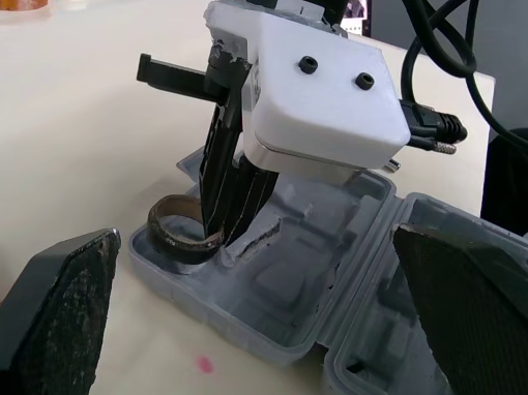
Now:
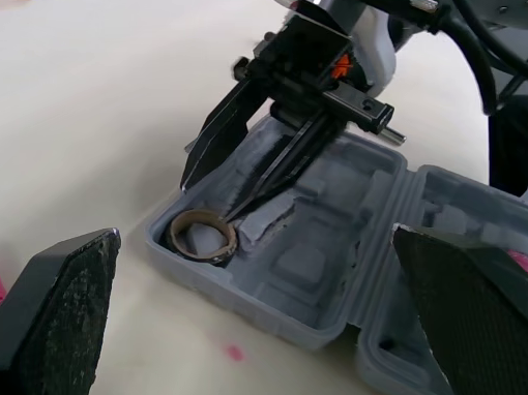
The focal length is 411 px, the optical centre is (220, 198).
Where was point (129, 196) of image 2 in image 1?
[121, 208]
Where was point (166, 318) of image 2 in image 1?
[141, 327]
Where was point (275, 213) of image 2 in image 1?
[259, 231]
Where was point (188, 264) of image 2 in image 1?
[168, 276]
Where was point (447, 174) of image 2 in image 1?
[435, 203]
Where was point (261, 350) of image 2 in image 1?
[231, 363]
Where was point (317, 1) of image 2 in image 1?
moved
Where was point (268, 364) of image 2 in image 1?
[236, 378]
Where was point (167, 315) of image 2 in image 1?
[143, 324]
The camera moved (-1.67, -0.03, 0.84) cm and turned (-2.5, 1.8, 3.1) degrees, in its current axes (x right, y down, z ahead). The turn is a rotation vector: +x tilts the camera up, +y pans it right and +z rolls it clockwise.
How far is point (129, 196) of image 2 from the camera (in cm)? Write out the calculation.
Match in image 1: (121, 208)
Lens distortion: small
Without the rotation = (121, 208) rotated by (2.5, -1.8, -3.1) degrees = (107, 196)
Parallax in x = 107 - 129 = -22 px
Pixels from centre = 107 - 220 = -113 px
Depth = (focal length * move right - pixels from centre * move ahead) / parallax = (411 * (-1.67) - (-113) * 0.84) / (-22) = (-686.37 - (-94.92)) / (-22) = -591.45 / (-22) = 26.9 cm
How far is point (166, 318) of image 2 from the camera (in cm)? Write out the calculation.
Match in image 1: (141, 327)
Lens distortion: small
Without the rotation = (141, 327) rotated by (2.5, -1.8, -3.1) degrees = (135, 313)
Parallax in x = 135 - 166 = -31 px
Pixels from centre = 135 - 220 = -85 px
Depth = (focal length * move right - pixels from centre * move ahead) / parallax = (411 * (-1.67) - (-85) * 0.84) / (-31) = (-686.37 - (-71.4)) / (-31) = -614.97 / (-31) = 19.8 cm
